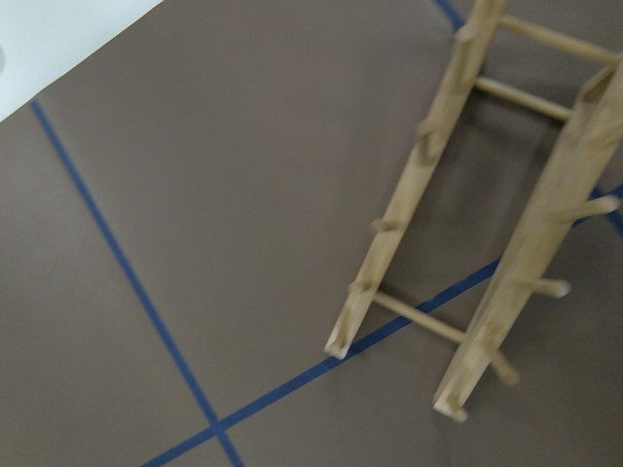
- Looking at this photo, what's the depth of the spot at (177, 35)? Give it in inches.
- Approx. 18.1 inches.
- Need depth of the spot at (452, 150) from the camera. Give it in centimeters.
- Approx. 39.9 centimeters.
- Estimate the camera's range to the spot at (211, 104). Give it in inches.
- Approx. 17.6 inches.
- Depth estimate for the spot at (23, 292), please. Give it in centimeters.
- Approx. 46.7 centimeters.
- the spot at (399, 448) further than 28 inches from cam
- No.
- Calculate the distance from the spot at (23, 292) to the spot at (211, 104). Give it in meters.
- Approx. 0.275 meters.
